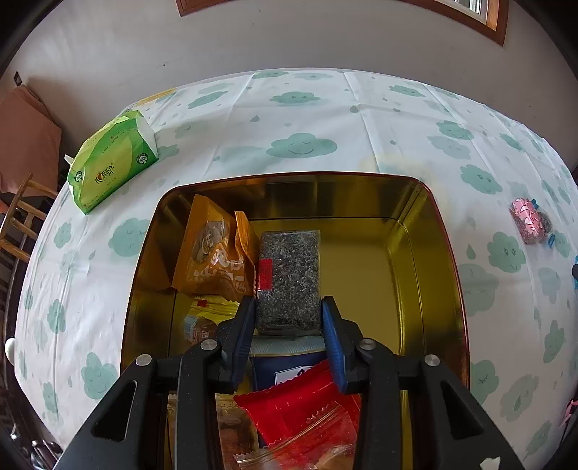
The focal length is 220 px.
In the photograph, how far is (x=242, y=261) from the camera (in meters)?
0.124

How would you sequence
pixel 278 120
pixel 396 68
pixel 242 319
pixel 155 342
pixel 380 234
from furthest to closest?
pixel 396 68, pixel 278 120, pixel 380 234, pixel 155 342, pixel 242 319

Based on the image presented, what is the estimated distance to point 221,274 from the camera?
12.4 centimetres

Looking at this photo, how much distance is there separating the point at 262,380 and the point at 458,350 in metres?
0.104

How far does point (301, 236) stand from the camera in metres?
0.130

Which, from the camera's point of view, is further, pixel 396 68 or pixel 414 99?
pixel 396 68

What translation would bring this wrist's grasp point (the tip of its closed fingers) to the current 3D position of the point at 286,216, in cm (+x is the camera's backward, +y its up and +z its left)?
(-3.3, 5.7, 0.0)

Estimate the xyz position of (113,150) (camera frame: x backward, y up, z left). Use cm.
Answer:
(-18.7, 11.2, 20.6)

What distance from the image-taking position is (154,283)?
12.2 centimetres

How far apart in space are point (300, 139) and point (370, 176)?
0.126 metres

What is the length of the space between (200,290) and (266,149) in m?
0.155

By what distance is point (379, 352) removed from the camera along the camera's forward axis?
68 mm

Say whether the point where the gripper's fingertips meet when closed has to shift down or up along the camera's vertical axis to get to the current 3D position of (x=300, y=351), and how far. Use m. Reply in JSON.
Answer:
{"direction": "down", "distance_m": 0.023}

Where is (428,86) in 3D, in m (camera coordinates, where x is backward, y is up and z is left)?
(-0.293, 0.320, -0.283)

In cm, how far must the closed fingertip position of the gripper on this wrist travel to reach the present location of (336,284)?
3.8

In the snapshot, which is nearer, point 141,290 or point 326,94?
point 141,290

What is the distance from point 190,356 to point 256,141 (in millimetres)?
217

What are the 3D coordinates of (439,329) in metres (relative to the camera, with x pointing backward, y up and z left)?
(-0.100, -0.049, -0.088)

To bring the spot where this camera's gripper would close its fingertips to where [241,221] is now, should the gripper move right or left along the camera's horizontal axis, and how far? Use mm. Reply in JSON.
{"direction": "left", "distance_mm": 28}

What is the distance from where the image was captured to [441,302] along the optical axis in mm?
101

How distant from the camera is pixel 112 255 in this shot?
175 millimetres

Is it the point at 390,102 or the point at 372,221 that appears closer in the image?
the point at 372,221

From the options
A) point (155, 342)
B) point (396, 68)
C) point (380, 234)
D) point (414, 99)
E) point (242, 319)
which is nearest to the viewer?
point (242, 319)

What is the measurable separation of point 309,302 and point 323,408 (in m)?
0.056

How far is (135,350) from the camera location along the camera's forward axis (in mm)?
94

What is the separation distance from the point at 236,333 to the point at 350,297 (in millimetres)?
87

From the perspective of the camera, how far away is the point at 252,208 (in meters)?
0.155
